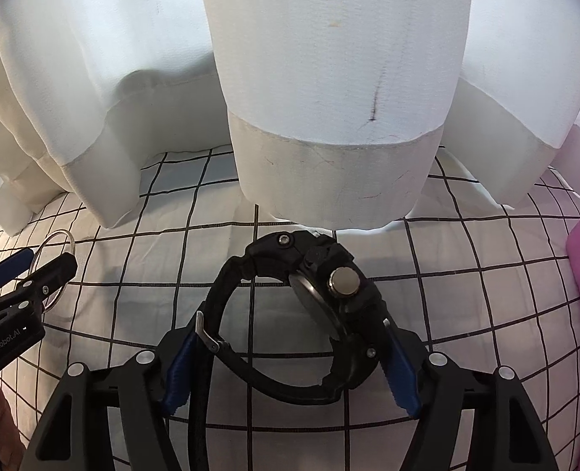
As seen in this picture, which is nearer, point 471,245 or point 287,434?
point 287,434

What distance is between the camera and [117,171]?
156mm

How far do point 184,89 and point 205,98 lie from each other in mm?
19

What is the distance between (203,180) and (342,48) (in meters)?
0.151

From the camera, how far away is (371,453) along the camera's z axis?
0.287ft

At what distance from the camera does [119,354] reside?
0.122 metres

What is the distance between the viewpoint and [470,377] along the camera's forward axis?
0.060m

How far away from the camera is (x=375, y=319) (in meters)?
0.088

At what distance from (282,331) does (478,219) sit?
0.504ft

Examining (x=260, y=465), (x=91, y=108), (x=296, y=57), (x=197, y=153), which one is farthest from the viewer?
(x=197, y=153)

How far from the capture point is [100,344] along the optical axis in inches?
4.92

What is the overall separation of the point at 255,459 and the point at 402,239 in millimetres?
149

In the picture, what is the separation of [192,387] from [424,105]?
5.46 inches

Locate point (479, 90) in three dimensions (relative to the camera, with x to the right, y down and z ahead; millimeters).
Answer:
(132, -104, 124)

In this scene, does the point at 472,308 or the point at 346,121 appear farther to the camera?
the point at 472,308

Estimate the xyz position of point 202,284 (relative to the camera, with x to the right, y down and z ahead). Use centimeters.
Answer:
(-5.1, 2.8, 14.2)

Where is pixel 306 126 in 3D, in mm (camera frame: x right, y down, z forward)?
(6, -41, 91)

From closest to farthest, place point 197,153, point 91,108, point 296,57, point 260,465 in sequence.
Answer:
point 296,57 → point 260,465 → point 91,108 → point 197,153

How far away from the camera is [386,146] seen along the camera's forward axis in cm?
9.5

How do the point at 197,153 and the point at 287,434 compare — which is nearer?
the point at 287,434

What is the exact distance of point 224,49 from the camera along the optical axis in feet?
0.260

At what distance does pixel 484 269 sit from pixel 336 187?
0.113m

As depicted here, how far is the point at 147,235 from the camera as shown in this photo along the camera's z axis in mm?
166
